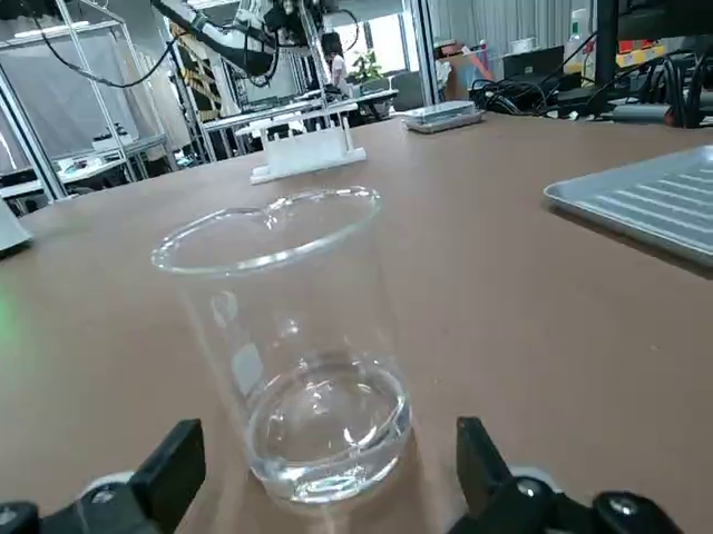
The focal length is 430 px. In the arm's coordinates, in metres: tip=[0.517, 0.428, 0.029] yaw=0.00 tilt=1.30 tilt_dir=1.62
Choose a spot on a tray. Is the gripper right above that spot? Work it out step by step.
Tray: pixel (657, 200)
Going straight down, the gripper lands at: (346, 463)
Offset right in the picture ≈ 0.247 m
Offset up in the picture ≈ 0.209 m
Picture right, in the arm's axes = (cos(yaw), sin(yaw)) = (cos(0.00), sin(0.00)) = (1.000, 0.000)
Picture up, in the arm's axes = (-sin(yaw), cos(yaw)) = (0.000, 1.000)
Move = offset right × picture right + offset up × picture up = 0.247 × (1.000, 0.000) + 0.209 × (0.000, 1.000) = (0.247, 0.209) m
Target = tip + move = (0.517, 0.428) + (0.247, 0.209) = (0.764, 0.637) m
Distance to move = √(0.247² + 0.209²) = 0.324 m
Lined up (within 0.02 m)? 0.324 ≥ 0.02, so no
